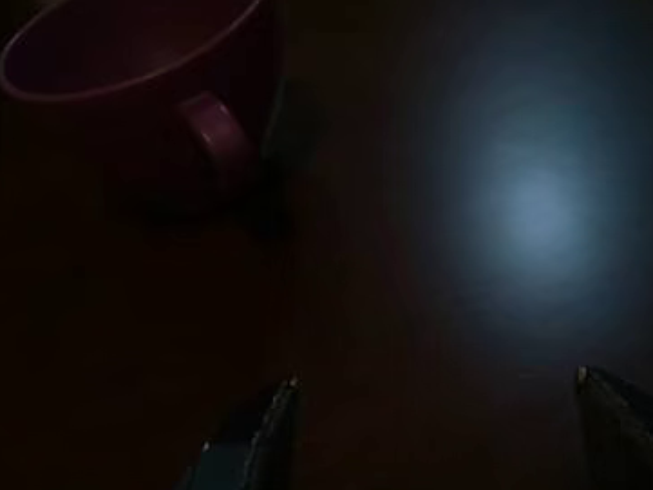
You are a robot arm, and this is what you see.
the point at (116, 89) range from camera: 0.225 meters
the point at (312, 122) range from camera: 0.294 meters
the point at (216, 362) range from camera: 0.215 meters
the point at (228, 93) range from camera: 0.236 meters
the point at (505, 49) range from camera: 0.296 meters
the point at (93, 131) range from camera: 0.238 meters
